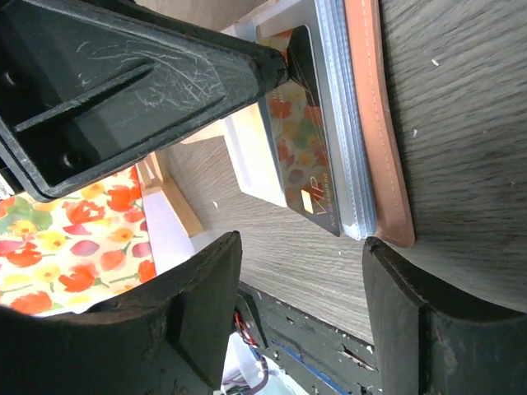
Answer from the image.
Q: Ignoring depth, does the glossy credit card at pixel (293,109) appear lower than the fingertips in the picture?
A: No.
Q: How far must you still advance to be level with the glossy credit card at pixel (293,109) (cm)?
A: Close to 4.3 centimetres.
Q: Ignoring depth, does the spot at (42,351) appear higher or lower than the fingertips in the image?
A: In the image, the spot at (42,351) appears lower than the fingertips.
